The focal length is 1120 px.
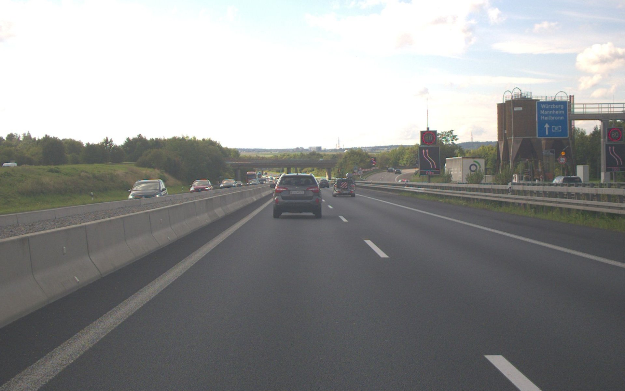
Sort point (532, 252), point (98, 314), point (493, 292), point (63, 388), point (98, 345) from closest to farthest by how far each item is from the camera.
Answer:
point (63, 388) → point (98, 345) → point (98, 314) → point (493, 292) → point (532, 252)

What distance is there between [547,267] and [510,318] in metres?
6.85

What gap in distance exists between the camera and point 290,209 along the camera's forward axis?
4146cm

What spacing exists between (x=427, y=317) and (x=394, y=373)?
3.49 meters

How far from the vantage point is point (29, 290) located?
1237 cm

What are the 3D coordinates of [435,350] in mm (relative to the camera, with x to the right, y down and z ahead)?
(1124, 1413, 10014)

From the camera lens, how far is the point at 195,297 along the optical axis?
14.3 metres

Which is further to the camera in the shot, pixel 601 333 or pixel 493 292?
pixel 493 292

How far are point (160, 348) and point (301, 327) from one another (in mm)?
1897

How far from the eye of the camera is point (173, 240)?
80.0 feet

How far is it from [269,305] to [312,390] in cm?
541

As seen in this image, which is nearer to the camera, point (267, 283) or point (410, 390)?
point (410, 390)

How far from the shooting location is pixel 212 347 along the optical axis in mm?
10106

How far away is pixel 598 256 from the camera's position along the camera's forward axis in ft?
70.1

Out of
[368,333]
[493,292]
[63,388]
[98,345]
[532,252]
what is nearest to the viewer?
[63,388]

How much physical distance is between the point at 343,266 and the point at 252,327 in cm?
765

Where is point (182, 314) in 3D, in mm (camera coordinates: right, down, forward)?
(-1435, 1369, 12529)

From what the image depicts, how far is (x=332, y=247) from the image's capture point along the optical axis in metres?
24.4

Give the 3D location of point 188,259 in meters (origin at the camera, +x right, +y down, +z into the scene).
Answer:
(-2.25, 1.25, 20.56)

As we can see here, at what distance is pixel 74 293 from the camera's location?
14.1m

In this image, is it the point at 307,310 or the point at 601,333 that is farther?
the point at 307,310

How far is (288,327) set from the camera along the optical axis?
1148 centimetres

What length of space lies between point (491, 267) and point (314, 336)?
8.76 m
